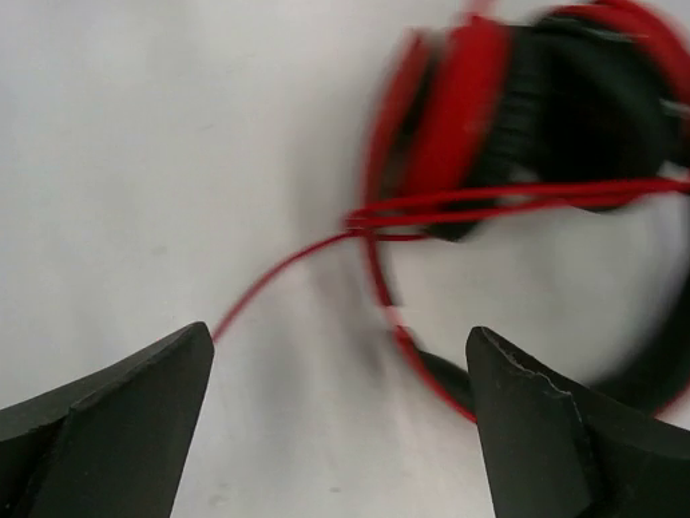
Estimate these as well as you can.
Which way should the end effector shift to line up with the headphones at (593, 95), left or right?
A. right
B. left
A.
How far forward must the end effector still travel before its fingertips draw even with the headphones at (593, 95)?
A. 4.3 cm
B. 9.2 cm
C. 2.0 cm
B.
